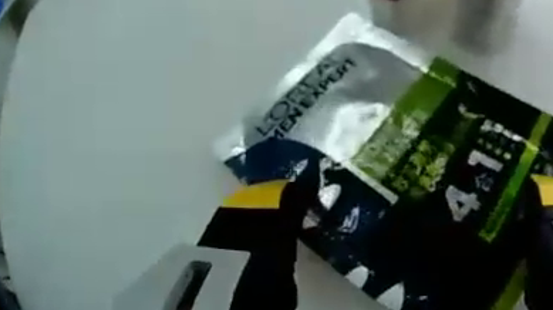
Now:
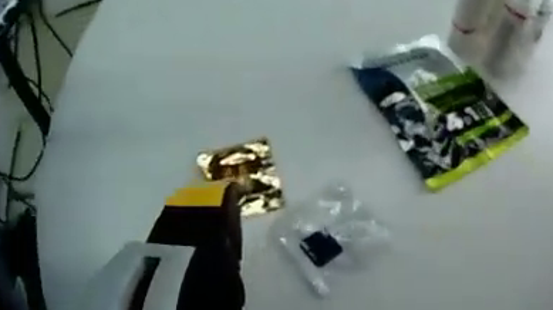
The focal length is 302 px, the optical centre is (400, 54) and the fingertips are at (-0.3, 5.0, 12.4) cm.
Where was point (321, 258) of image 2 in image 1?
out of view
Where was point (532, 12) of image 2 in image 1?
out of view
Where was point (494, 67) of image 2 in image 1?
[477, 39]
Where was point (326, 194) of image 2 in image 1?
out of view
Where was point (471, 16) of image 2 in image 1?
out of view
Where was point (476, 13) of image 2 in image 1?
out of view
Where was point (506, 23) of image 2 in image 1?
out of view
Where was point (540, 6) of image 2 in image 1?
out of view
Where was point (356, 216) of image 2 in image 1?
out of view
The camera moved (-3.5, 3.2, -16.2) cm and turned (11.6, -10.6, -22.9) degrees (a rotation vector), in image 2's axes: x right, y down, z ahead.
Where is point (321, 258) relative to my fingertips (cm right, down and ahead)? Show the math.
Match in image 1: out of view, so can't triangulate
Estimated depth: about 15.6 cm
Right of the camera: about -5.0 cm
Down from the camera: about 13.0 cm
From the fingertips = (right, down, depth) - fingertips = (-5.0, 13.0, 15.6) - (-0.3, 5.0, 12.4) = (-4.7, 8.0, 3.2) cm
Between the fingers? no
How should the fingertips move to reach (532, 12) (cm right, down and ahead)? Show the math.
Match in image 1: out of view, so can't triangulate
Estimated depth: about 27.1 cm
Right of the camera: about 12.8 cm
Down from the camera: about -4.1 cm
From the fingertips = (right, down, depth) - fingertips = (12.8, -4.1, 27.1) - (-0.3, 5.0, 12.4) = (13.1, -9.1, 14.7) cm
Between the fingers? no
